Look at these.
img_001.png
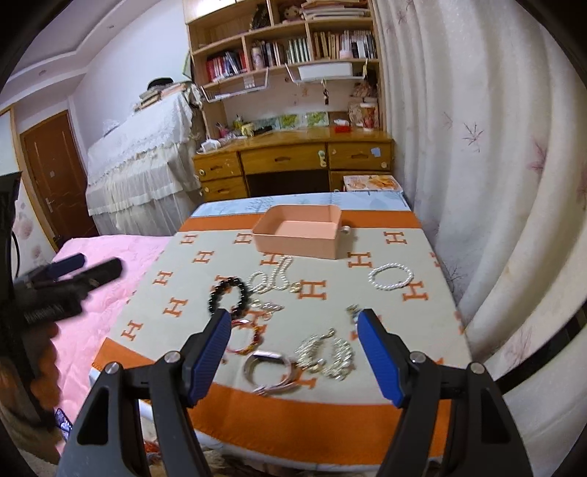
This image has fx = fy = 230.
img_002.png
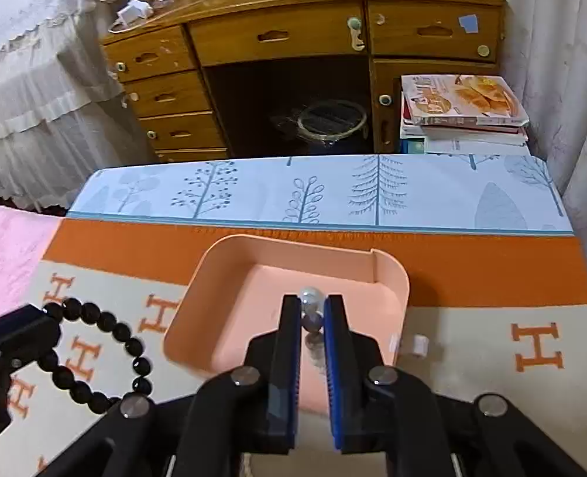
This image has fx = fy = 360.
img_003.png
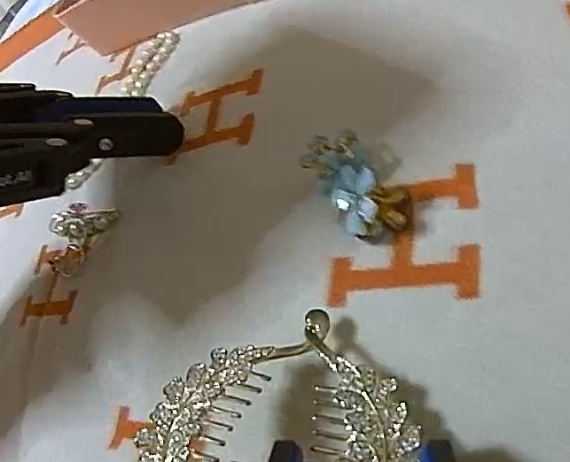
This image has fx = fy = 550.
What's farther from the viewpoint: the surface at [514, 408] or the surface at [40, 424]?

The surface at [40, 424].

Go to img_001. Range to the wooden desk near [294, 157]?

~1131 mm.

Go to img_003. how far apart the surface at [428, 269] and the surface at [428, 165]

~36 mm.

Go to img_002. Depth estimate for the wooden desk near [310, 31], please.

~794 mm.

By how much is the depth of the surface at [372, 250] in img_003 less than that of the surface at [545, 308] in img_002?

95 mm.

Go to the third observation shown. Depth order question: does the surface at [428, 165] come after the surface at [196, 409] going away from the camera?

Yes.

